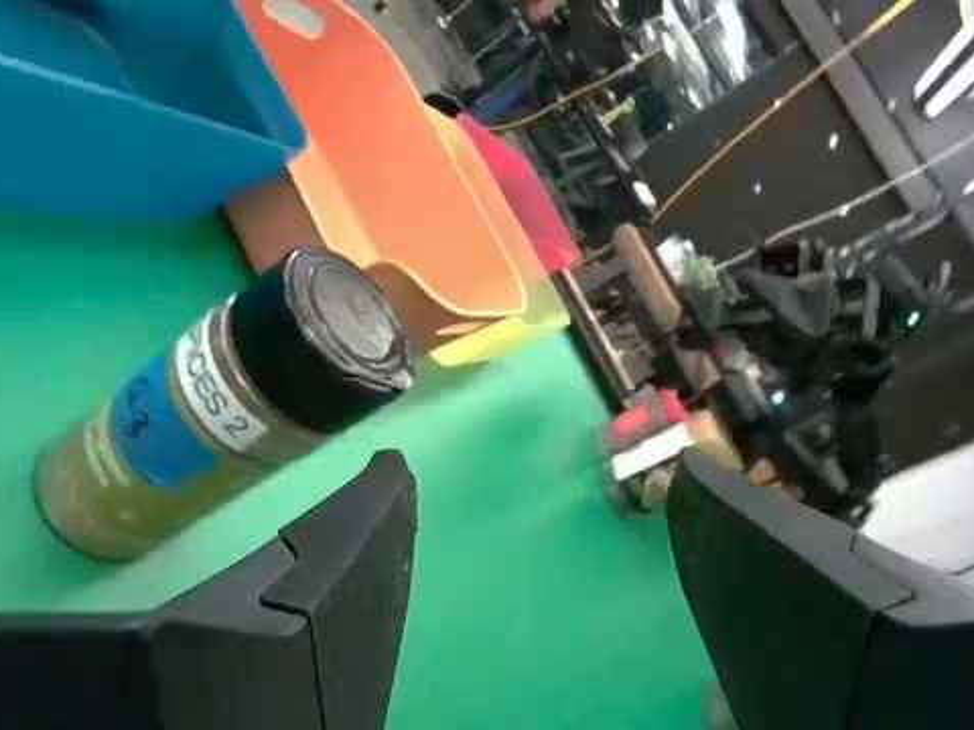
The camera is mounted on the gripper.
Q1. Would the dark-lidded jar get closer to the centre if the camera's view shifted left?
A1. yes

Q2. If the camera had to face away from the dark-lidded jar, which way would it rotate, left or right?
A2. right

